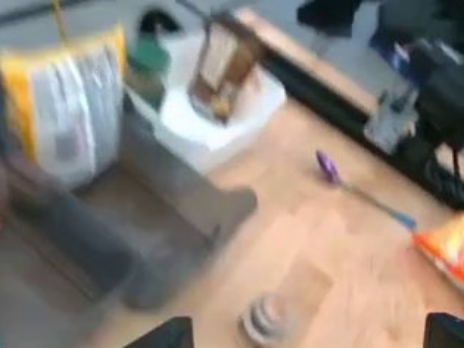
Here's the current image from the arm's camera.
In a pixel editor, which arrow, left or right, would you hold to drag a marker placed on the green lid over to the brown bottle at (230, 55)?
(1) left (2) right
(2)
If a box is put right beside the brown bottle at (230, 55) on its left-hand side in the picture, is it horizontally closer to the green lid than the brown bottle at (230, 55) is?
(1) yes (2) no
(1)
